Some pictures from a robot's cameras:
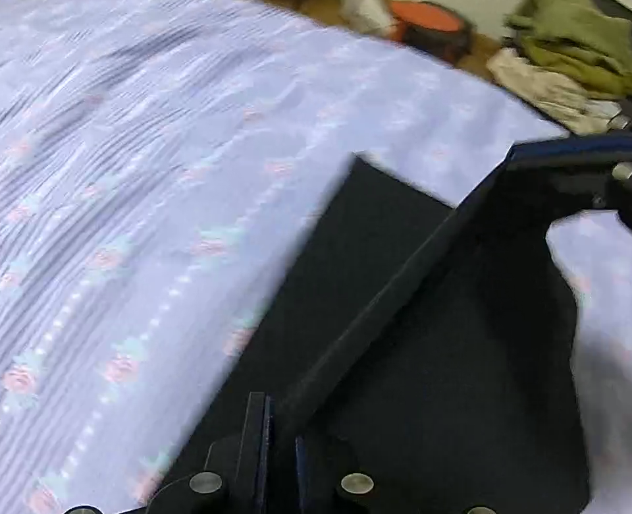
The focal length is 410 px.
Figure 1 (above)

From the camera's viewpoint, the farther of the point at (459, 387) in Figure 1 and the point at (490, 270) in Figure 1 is the point at (490, 270) in Figure 1.
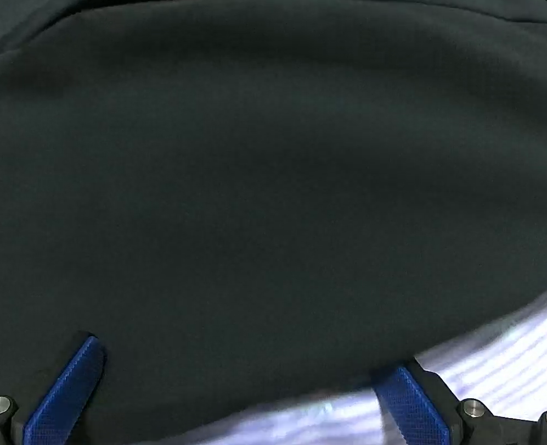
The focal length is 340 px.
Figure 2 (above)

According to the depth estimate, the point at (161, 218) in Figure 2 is 117 mm from the camera.
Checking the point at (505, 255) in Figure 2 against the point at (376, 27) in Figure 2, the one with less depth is the point at (505, 255) in Figure 2.
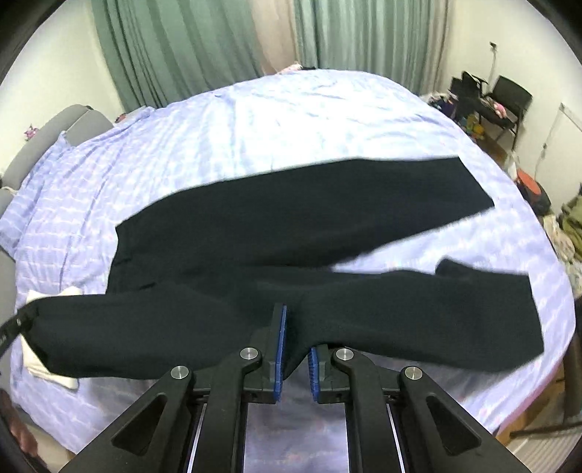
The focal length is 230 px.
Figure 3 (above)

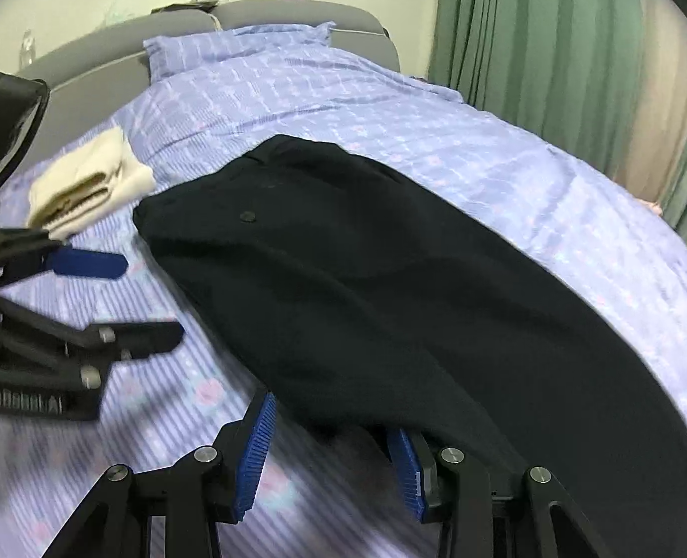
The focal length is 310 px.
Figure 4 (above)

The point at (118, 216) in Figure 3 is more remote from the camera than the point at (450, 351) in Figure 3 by 352 mm.
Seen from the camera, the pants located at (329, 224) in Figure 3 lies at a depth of 371 mm.
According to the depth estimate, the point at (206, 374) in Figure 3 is 67 mm from the camera.
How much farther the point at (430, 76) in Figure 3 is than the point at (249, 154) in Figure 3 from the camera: 1144 mm.
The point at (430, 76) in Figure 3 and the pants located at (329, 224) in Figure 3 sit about 2628 mm from each other.
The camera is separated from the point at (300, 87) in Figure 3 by 865 mm.
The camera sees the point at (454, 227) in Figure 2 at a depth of 113 mm.
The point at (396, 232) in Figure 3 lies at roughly 364 mm from the camera.
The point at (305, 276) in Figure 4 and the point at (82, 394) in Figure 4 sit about 148 mm from each other.
